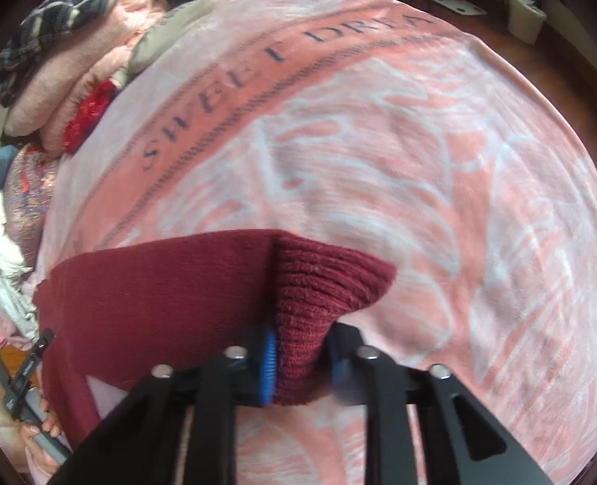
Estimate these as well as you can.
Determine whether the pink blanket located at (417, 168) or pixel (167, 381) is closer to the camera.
pixel (167, 381)
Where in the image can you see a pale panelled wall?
no pale panelled wall in view
